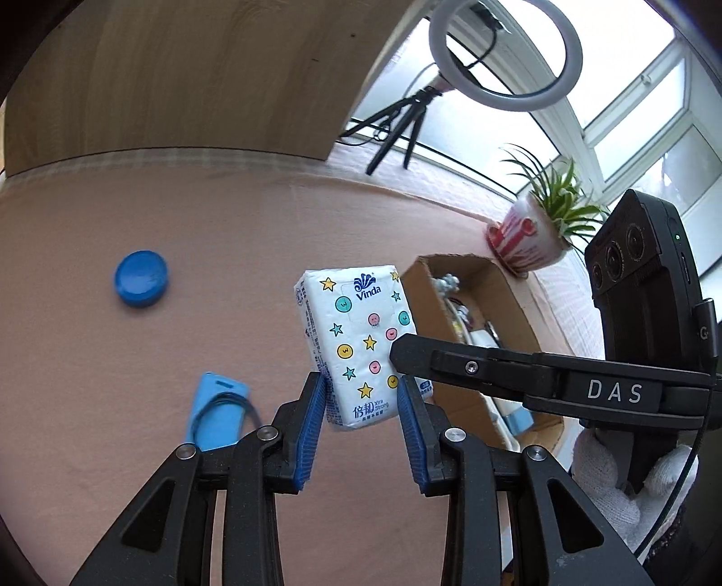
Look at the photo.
Where along the depth axis is the surface at (306, 521), counting from the camera?
1. 12.1 inches 2. 6.1 inches
Answer: 2
What is the distance between the camera and the surface at (271, 272)?
1. 17.0 inches 2. 9.8 inches 3. 51.3 inches 4. 29.5 inches
Answer: 2
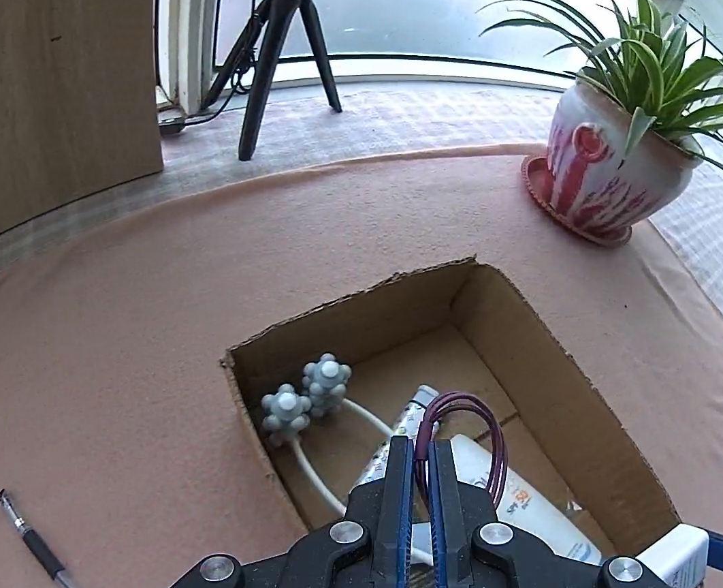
Where along the depth axis is the surface at (169, 485), counting from the camera?
1. 7.9 inches 2. 4.6 inches 3. 2.7 inches 4. 1.5 inches
Answer: 1
What is the distance between the camera and the surface at (254, 354)?
1. 7.8 inches 2. 11.1 inches
Answer: 1
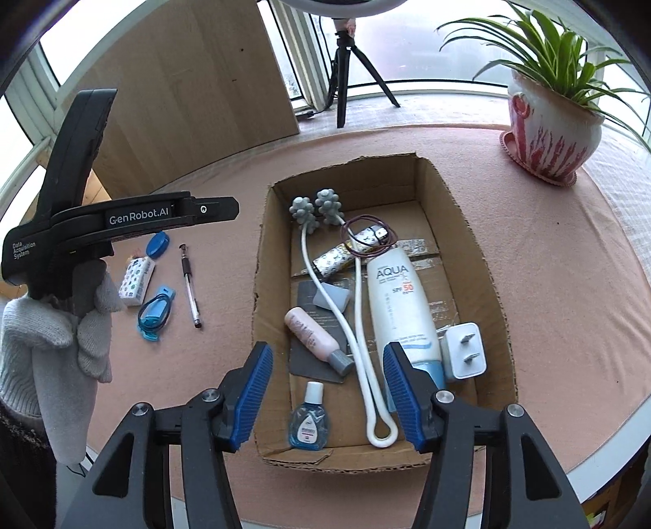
Where along the depth axis is the surface at (243, 452), counting from the camera?
1. 7.4 inches 2. 22.9 inches 3. 40.5 inches 4. 13.0 inches
Answer: 1
What is the distance between the camera and the surface at (323, 143)?
1. 31.7 inches 2. 15.1 inches
Answer: 2
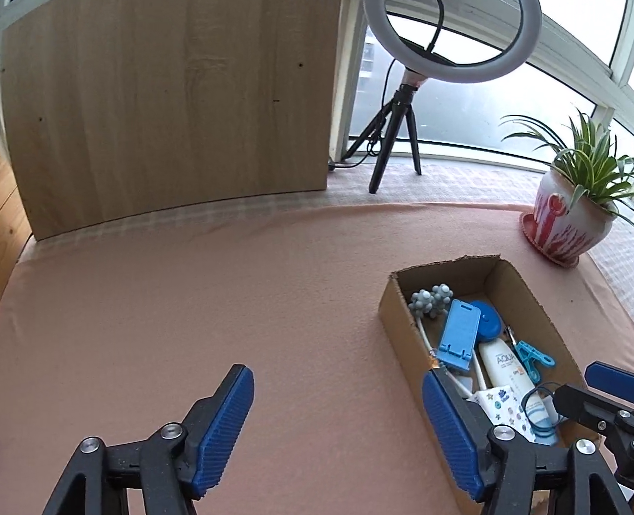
Where along the depth axis is the surface at (170, 364), counting from the camera?
1. 10.7 inches 2. 16.3 inches
Answer: 1
What is the distance between the camera and the surface at (332, 338)?
1. 6.1 inches 2. 17.4 inches 3. 8.6 inches 4. 12.2 inches
Answer: 4
